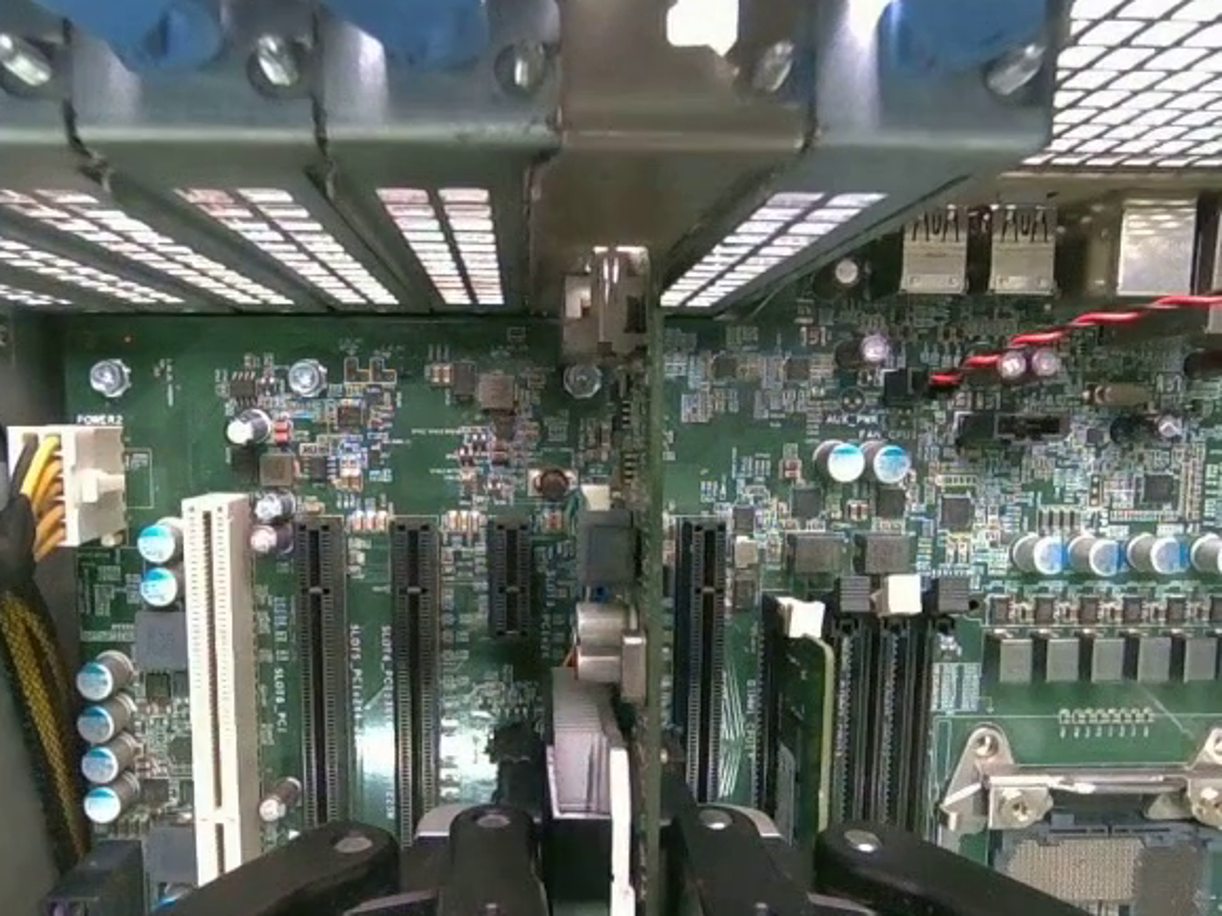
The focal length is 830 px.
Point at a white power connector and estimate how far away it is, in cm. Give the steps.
Position in the image: (89, 450)
Opposite edges: (67, 425), (67, 545)
Size in pixels = 545 - 425 = 120 px
Actual size: about 2.3 cm
Depth = focal length * actual size / size in pixels = 830 * 2.3 / 120 = 15.9 cm
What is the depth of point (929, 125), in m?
0.070
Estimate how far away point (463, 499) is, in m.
0.180
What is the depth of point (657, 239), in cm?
10.7
